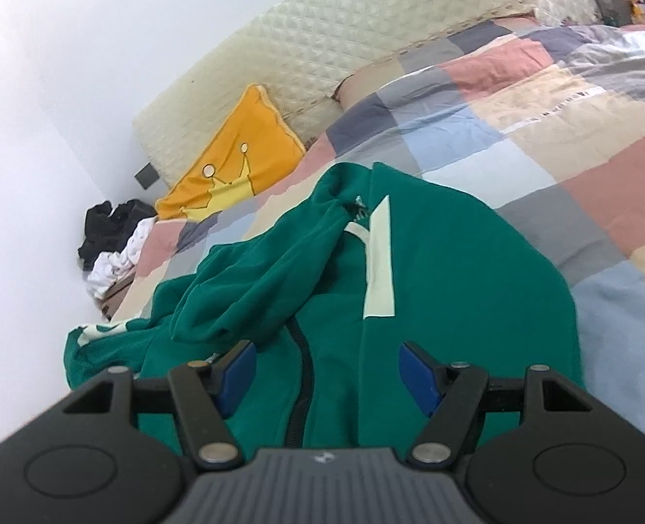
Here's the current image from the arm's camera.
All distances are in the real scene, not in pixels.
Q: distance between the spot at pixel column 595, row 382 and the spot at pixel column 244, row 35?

1318 millimetres

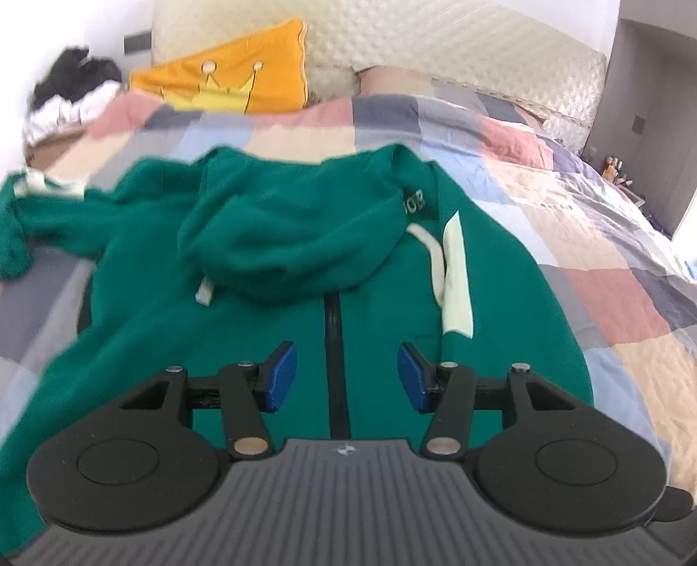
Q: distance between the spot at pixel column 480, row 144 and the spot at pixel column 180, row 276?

787 millimetres

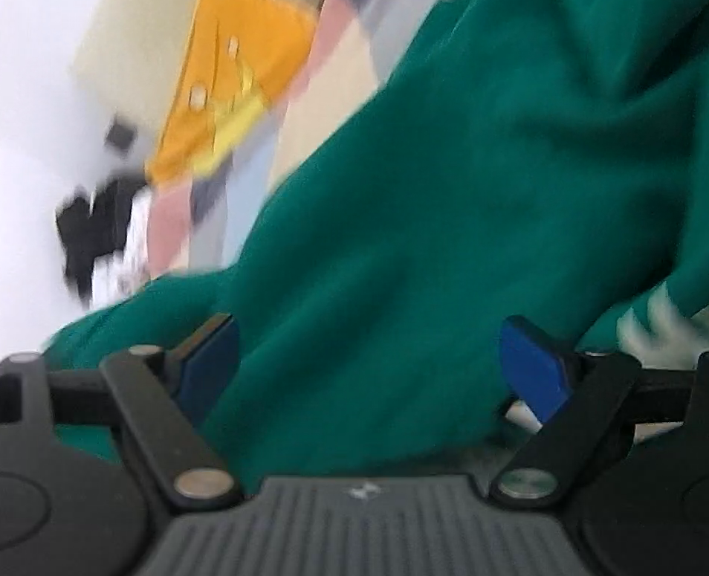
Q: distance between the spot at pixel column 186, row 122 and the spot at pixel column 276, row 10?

373 millimetres

